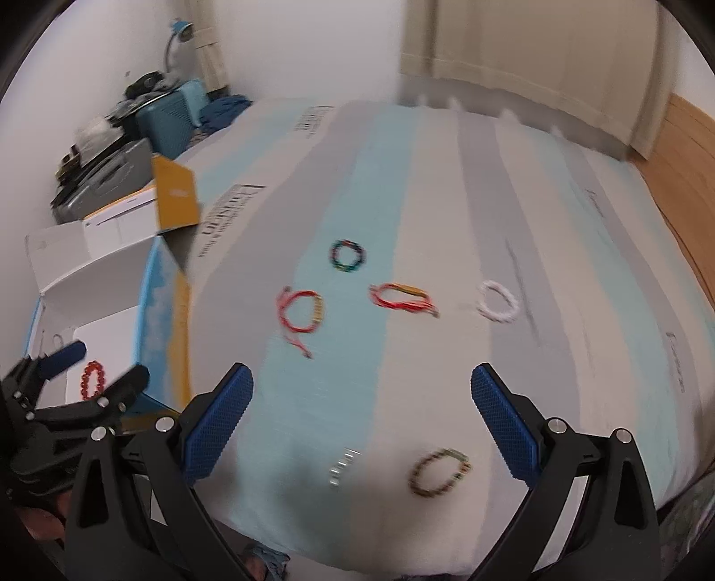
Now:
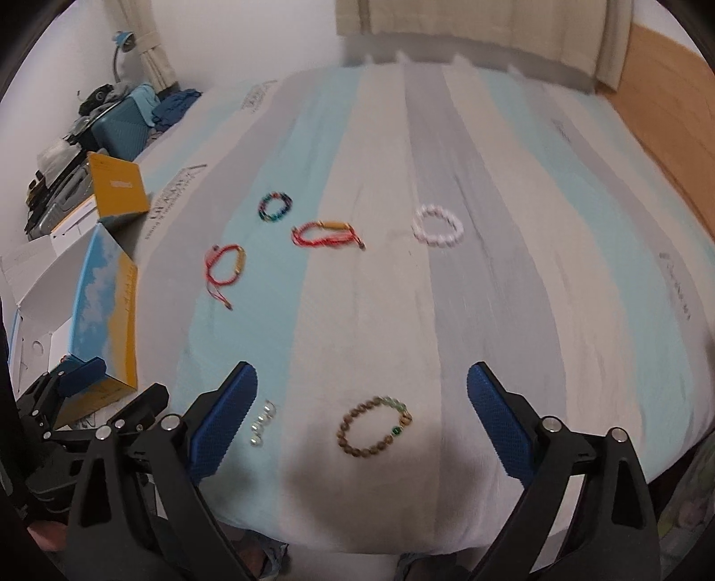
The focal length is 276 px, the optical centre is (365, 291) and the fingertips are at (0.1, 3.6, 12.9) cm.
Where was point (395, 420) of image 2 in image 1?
[457, 467]
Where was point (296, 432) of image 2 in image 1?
[373, 475]
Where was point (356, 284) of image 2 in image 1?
[431, 350]
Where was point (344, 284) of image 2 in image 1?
[421, 349]
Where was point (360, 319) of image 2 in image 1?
[434, 383]
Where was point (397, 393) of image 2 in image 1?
[461, 446]
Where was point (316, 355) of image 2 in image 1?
[395, 411]
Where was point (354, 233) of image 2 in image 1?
[429, 300]
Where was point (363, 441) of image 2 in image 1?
[430, 484]
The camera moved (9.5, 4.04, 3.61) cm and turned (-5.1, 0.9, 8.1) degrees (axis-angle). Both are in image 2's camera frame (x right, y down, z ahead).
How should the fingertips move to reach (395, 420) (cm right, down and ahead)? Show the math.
In image 1: (457, 467)
Lens distortion: too large to triangulate
Depth by eye ~ 22.9 cm
Right of the camera ~ 2.7 cm
Down from the camera ~ 11.6 cm
Offset = (right, down, depth) - fingertips = (2.7, 11.6, 22.9) - (0.1, 3.6, 12.9) = (2.6, 8.0, 10.0) cm
If I closed now, would that point be between the fingertips? no
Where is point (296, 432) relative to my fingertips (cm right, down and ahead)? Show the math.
In image 1: (373, 475)
Lens distortion: too large to triangulate
Depth by eye ~ 22.7 cm
Right of the camera ~ -6.4 cm
Down from the camera ~ 13.1 cm
Offset = (right, down, depth) - fingertips = (-6.4, 13.1, 22.7) - (0.1, 3.6, 12.9) = (-6.5, 9.5, 9.8) cm
If I closed now, would that point be between the fingertips? no
